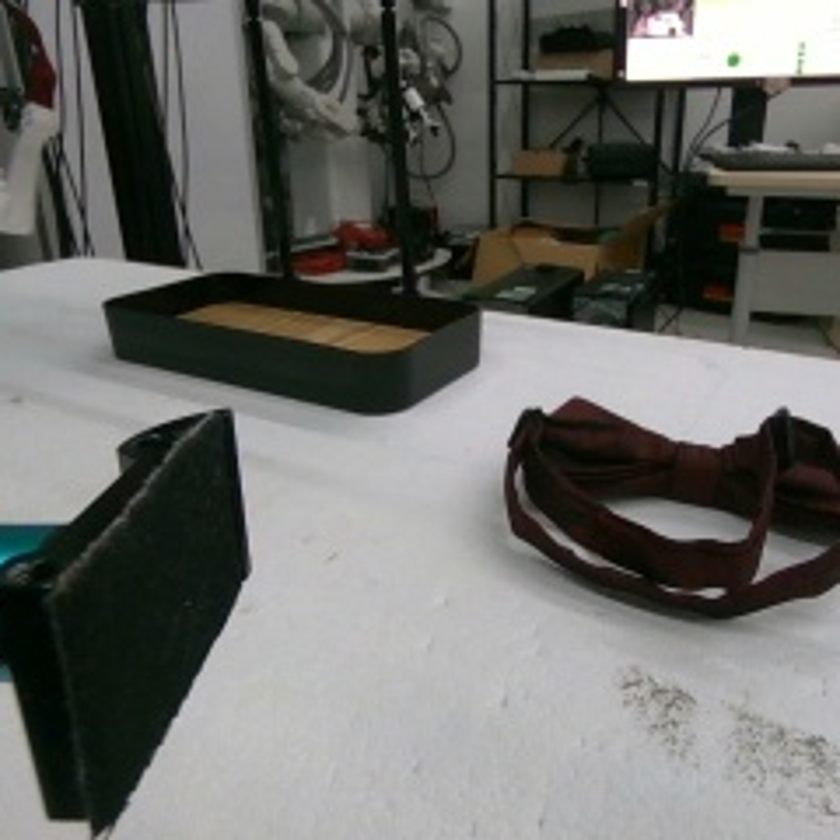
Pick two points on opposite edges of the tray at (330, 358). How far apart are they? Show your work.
Real span ~ 19.9 cm
Opposite edges: (108, 316), (472, 365)
Apparent span = sqrt((472 - 108)**2 + (365 - 316)**2) = 367 px
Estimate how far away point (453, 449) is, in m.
0.313
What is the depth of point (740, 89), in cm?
161.2
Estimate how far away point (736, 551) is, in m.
0.199
